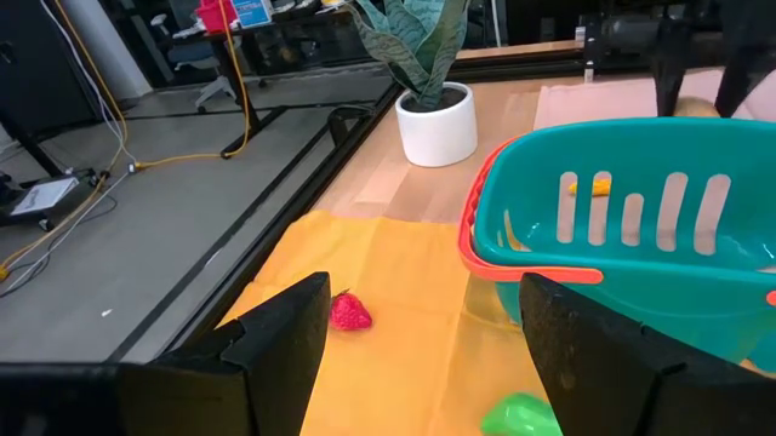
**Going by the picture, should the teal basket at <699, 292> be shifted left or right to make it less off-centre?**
left

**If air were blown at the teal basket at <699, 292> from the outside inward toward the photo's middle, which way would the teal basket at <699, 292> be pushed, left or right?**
left

